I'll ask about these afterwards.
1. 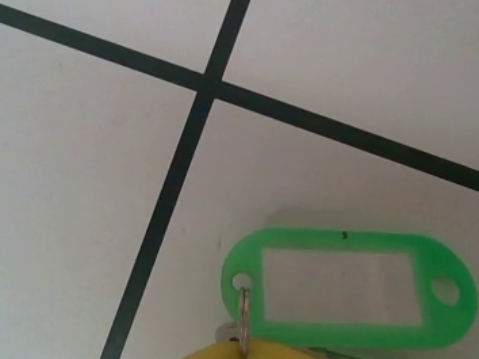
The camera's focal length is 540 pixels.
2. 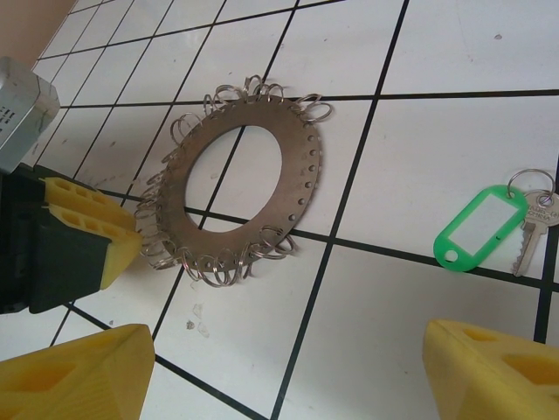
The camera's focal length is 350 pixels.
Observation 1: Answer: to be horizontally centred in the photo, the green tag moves left.
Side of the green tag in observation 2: right.
